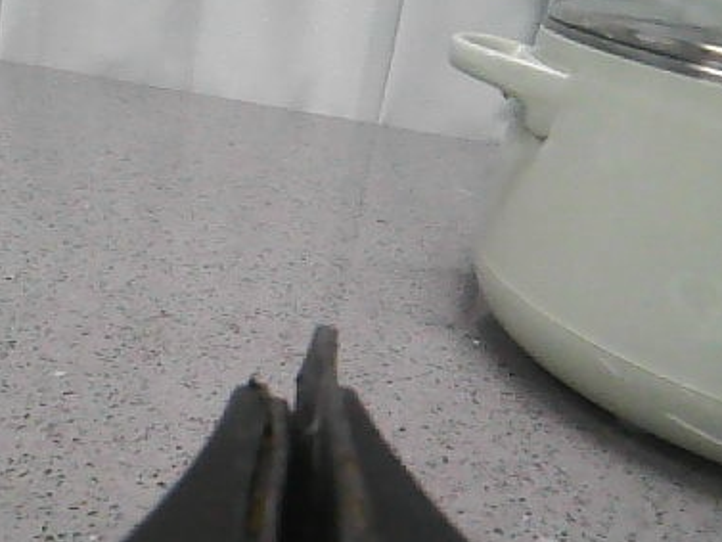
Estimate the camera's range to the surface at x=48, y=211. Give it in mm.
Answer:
453 millimetres.
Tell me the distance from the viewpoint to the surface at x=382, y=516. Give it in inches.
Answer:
3.4 inches.
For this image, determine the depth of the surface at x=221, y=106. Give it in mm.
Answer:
737 millimetres.
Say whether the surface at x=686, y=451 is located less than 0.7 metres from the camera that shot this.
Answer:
Yes.
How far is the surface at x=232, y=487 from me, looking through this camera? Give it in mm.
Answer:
92 millimetres.
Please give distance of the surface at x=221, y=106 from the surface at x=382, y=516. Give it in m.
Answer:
0.678 metres.
